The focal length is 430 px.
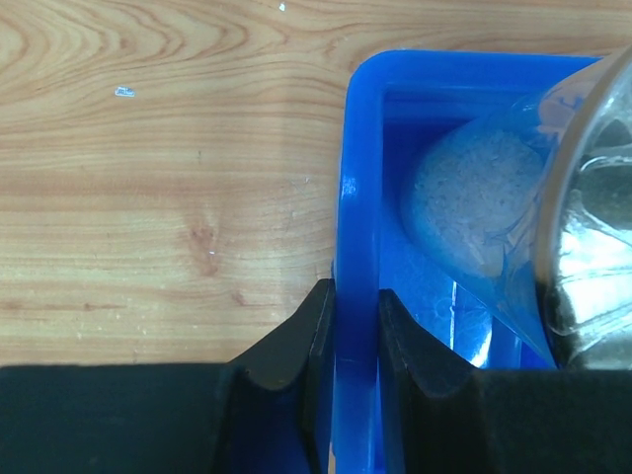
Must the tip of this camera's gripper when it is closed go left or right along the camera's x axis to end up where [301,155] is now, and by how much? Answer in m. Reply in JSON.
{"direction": "left", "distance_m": 0.021}

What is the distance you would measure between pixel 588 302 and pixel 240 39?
0.18 m

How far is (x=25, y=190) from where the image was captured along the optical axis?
0.720 ft

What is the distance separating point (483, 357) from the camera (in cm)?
19.3

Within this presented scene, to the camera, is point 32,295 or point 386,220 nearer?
point 386,220

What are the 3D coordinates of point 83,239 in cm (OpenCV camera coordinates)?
(-11.4, 0.1, 22.1)

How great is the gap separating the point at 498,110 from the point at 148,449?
13.3 cm

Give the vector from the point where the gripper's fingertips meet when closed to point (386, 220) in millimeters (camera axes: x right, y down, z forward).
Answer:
(18, -28, 47)

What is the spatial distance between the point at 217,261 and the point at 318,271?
0.165 feet

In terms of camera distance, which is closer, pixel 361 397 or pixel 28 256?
pixel 361 397

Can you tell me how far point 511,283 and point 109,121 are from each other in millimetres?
194

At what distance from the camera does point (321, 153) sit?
206 millimetres

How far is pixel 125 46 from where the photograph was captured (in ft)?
0.67

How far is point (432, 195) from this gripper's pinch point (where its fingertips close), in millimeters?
44

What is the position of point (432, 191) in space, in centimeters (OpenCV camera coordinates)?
(4.2, -1.7, 15.0)

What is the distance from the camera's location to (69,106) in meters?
0.21

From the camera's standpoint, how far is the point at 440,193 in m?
0.14

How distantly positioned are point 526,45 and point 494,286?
0.14 meters

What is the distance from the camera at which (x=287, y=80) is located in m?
0.20

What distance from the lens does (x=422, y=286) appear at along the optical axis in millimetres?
196

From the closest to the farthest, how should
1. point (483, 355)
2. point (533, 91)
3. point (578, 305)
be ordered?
point (578, 305) → point (533, 91) → point (483, 355)

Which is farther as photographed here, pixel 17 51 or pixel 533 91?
pixel 17 51

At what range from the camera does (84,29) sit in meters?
0.20

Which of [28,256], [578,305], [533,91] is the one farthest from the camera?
[28,256]

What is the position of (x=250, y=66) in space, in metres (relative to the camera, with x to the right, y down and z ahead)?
(-0.030, -0.079, 0.202)

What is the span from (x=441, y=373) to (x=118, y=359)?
0.20 metres

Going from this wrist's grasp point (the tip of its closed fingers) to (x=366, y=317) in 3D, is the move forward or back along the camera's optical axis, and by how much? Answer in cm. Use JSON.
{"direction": "back", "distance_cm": 2.3}
